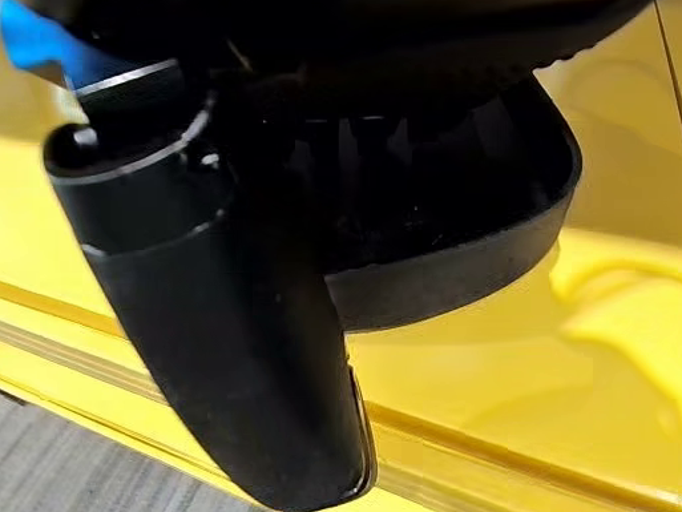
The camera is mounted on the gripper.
The camera is separated from the spot at (64, 337) by 7.1 inches.
The spot at (73, 500) sits 28.0 inches from the camera.
Between the spot at (136, 498) and the spot at (524, 53), the more distant from the lens is the spot at (136, 498).
In this photo, of the spot at (563, 506) and the spot at (279, 458), the one closer to the camera is the spot at (279, 458).
